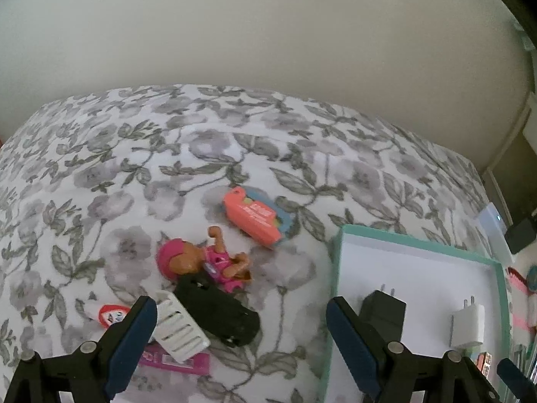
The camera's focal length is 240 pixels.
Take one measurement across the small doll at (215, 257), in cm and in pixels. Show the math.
True size: about 7.5 cm
Edges: (162, 246), (249, 264)
Size in pixels = sqrt((249 - 162)^2 + (264 - 246)^2) = 89 px
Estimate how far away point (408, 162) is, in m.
0.296
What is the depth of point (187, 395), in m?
0.161
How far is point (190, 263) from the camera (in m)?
0.183
